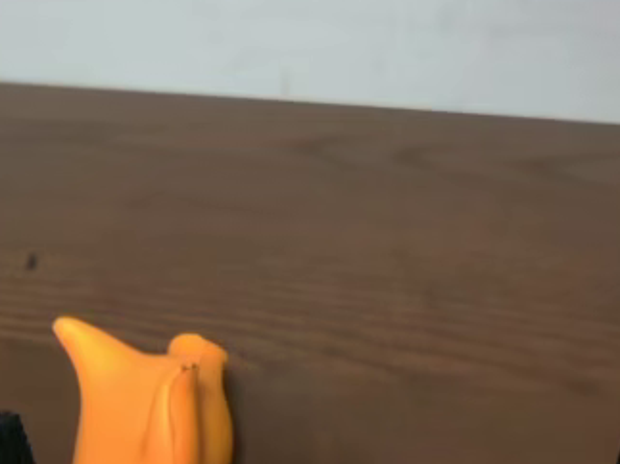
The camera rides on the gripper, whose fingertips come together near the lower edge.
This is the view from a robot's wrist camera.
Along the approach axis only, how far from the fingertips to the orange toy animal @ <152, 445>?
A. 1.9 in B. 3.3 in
B
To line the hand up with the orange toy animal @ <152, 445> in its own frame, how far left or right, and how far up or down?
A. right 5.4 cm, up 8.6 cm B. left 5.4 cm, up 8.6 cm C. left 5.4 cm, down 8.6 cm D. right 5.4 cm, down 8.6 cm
C
